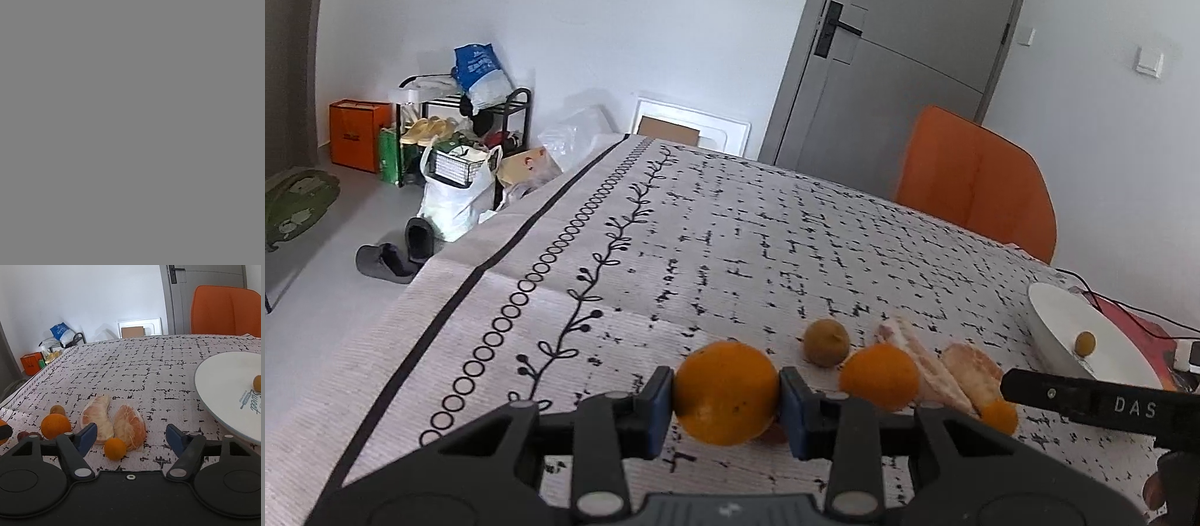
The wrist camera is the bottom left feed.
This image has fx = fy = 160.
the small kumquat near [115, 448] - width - 2.6 cm
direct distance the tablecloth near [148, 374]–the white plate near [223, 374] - 13.5 cm
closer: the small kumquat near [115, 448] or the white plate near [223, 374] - The small kumquat
